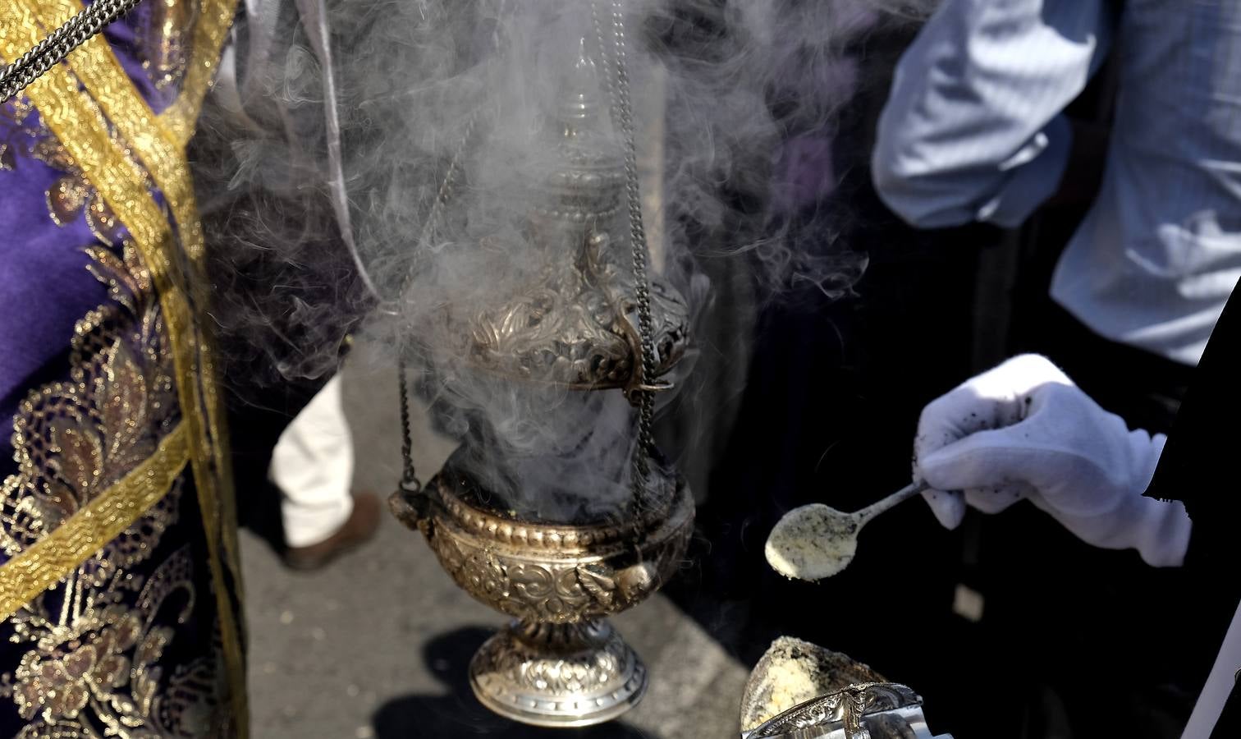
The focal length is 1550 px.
**Please work out how wide the censer bowl is. Measure in inches. Round it.**
Around 5 inches.

**I'd like to know the width of the censer lid. Measure in inches. Round it.**
Around 4 inches.

**What is the longest measurement of the censer lid, in inches? Round it.**
Around 6 inches.

